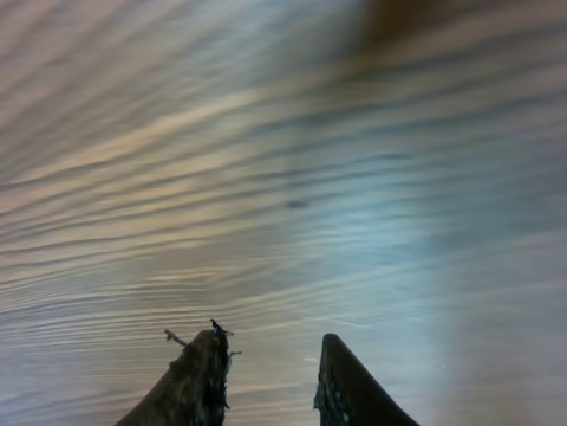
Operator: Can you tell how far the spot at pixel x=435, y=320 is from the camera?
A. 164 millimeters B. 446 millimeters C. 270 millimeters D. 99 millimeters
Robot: A
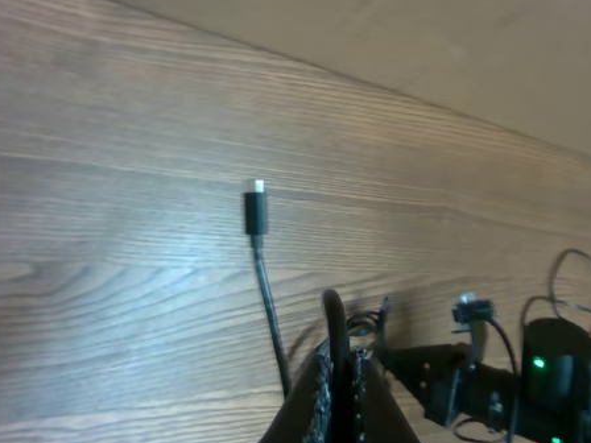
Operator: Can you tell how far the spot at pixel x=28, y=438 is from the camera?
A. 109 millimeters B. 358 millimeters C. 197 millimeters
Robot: B
